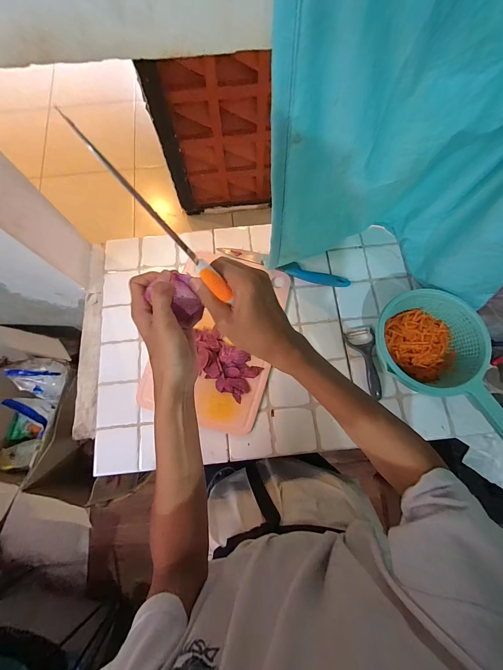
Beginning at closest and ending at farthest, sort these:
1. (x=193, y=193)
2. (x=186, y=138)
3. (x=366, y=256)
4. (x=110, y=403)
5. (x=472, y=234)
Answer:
(x=472, y=234) → (x=110, y=403) → (x=366, y=256) → (x=186, y=138) → (x=193, y=193)

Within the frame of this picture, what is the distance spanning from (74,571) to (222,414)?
1413mm

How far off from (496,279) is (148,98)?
1312mm

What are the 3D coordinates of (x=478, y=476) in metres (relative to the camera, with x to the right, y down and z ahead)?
(0.552, 0.343, 0.685)

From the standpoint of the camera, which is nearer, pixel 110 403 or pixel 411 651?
pixel 411 651

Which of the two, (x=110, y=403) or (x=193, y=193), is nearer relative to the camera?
(x=110, y=403)

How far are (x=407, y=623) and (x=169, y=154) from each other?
164.8 cm

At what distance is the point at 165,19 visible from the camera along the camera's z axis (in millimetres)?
215

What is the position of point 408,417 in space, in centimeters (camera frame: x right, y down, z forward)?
(30.3, 16.0, 54.2)

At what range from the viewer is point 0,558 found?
1.27 meters

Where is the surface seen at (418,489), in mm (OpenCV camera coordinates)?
(179, 166, 303)

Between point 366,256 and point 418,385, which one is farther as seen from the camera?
point 366,256

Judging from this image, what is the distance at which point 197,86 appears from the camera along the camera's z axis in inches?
44.21

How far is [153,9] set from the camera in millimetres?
209

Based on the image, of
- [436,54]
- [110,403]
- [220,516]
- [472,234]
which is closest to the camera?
[436,54]

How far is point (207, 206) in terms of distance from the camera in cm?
169.3

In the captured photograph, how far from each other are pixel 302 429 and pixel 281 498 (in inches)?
4.81

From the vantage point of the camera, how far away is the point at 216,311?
287 millimetres

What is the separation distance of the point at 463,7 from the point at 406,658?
50.0 centimetres

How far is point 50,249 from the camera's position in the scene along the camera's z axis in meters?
0.53

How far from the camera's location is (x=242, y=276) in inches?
10.45

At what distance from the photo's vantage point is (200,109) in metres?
1.21

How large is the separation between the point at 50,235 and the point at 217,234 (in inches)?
12.85
